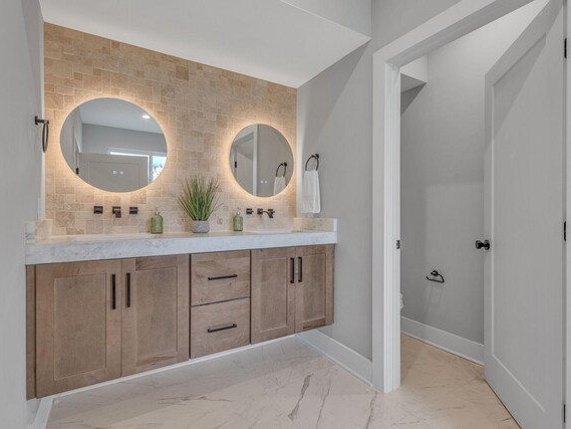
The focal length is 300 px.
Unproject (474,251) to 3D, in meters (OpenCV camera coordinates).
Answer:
(1.43, 0.28, 2.32)

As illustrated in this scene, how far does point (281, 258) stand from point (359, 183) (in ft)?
2.49

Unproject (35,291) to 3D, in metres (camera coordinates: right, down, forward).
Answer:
(-1.15, 0.35, 1.34)

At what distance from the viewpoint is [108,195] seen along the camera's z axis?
2.06 m

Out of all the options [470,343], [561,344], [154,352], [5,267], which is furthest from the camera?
[470,343]

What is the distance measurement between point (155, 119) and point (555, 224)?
2.43 m

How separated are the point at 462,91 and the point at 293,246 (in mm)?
1821

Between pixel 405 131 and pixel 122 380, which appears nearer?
pixel 122 380

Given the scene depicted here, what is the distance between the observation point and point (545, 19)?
138 centimetres

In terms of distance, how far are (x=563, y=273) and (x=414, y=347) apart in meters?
1.56

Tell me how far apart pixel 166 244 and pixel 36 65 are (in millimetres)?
1188

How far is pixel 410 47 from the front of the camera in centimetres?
174

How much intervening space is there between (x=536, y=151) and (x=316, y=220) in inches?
57.2

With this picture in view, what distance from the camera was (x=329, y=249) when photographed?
2.33 meters

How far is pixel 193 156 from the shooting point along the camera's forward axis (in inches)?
93.2

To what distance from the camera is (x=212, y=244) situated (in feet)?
5.96

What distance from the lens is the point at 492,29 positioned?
2243 millimetres

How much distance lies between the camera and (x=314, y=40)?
205 centimetres

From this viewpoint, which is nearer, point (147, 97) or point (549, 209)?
point (549, 209)

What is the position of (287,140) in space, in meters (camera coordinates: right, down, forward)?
(0.02, -0.70, 2.82)

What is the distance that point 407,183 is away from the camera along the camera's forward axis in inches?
111

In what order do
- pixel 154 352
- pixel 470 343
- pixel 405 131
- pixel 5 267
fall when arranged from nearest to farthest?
pixel 5 267 < pixel 154 352 < pixel 470 343 < pixel 405 131

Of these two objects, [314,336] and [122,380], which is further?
[314,336]
